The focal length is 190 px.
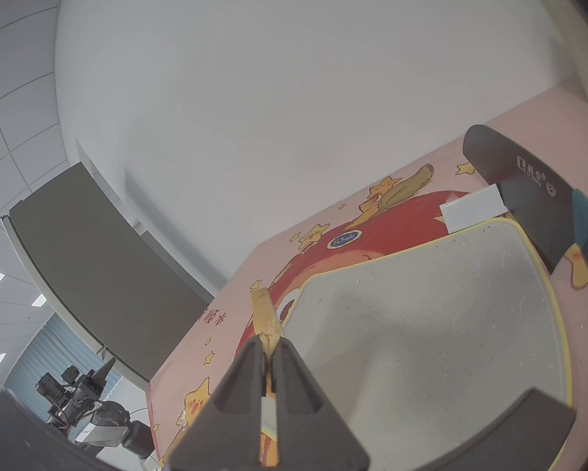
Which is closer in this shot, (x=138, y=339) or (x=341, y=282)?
(x=341, y=282)

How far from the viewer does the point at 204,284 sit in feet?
4.18

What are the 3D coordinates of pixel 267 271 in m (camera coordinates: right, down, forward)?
(-0.061, 0.083, 0.434)

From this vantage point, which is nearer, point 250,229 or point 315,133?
point 315,133

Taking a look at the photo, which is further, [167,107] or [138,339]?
[138,339]

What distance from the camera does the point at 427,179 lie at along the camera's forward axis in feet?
0.87

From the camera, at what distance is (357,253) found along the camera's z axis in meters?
0.26

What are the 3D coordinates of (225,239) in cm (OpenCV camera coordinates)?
(-29.2, 1.8, 78.3)

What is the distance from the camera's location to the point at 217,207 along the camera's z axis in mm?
673

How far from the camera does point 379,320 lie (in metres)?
0.15

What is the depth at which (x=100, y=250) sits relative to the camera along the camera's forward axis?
571 mm

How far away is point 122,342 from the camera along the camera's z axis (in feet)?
1.70

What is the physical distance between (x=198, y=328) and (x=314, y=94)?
0.61 metres

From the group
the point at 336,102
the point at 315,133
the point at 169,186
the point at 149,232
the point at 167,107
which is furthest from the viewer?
the point at 149,232

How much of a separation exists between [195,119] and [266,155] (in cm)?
25.2

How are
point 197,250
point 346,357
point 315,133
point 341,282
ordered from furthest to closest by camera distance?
point 197,250
point 315,133
point 341,282
point 346,357

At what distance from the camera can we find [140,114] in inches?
20.32

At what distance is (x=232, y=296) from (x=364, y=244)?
0.34 m

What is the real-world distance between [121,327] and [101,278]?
0.22 metres

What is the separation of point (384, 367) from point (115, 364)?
0.95m

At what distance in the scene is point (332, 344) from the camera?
16.1 cm

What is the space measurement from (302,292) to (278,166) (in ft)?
1.11

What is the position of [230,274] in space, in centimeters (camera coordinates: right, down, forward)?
(-33.7, 20.6, 96.9)
